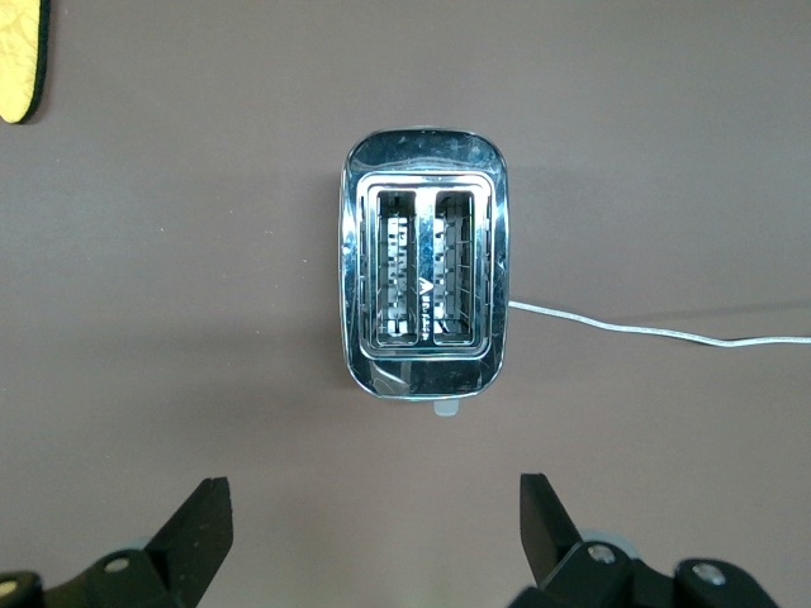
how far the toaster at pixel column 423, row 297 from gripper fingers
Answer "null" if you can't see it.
Estimated at 29.8 cm.

